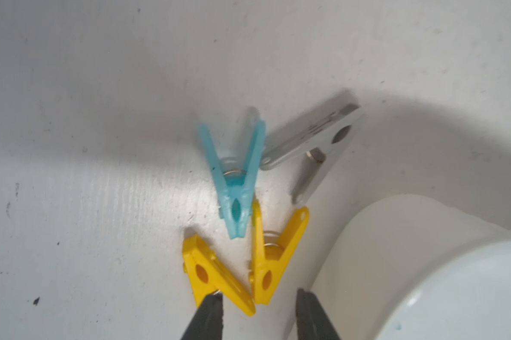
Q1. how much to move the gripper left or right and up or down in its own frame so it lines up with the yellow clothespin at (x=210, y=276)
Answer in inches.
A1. left: 0.6 inches and down: 1.8 inches

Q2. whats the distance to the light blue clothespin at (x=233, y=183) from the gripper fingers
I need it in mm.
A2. approx. 53 millimeters

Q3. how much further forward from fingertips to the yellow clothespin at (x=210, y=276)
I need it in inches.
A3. approx. 1.7 inches

